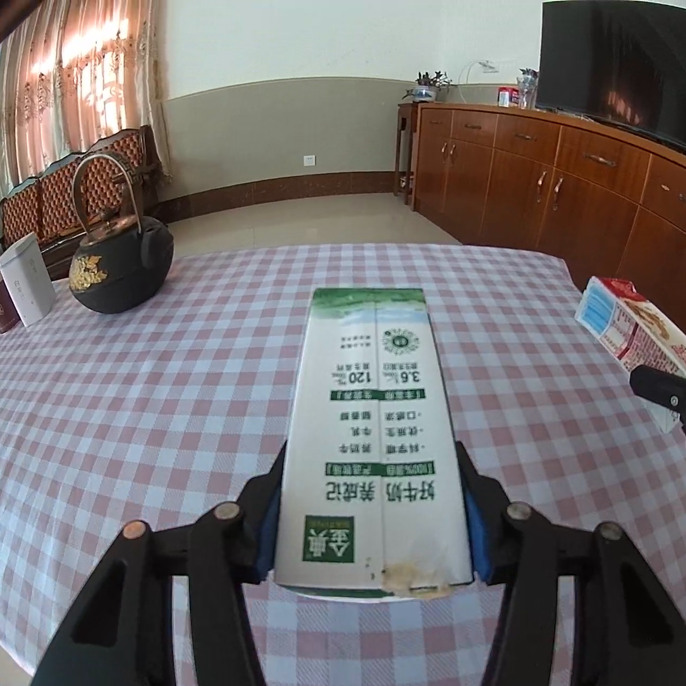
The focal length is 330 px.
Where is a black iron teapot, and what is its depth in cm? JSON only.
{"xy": [121, 268], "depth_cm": 26.1}
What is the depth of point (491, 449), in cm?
19.1
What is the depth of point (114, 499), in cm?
14.9
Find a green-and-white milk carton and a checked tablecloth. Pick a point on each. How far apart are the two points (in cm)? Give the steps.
Green-and-white milk carton: pixel (370, 429), depth ~ 10.2 cm
Checked tablecloth: pixel (113, 418), depth ~ 19.6 cm
Gap across the image ~ 20.4 cm
Depth gap = 19.6 - 10.2 = 9.4 cm
Straight-line distance = sqrt(gap across the image**2 + depth gap**2) = sqrt(20.4**2 + 9.4**2) = 22.5 cm
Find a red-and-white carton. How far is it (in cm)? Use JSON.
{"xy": [643, 343], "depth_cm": 14.3}
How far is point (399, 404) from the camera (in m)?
0.108
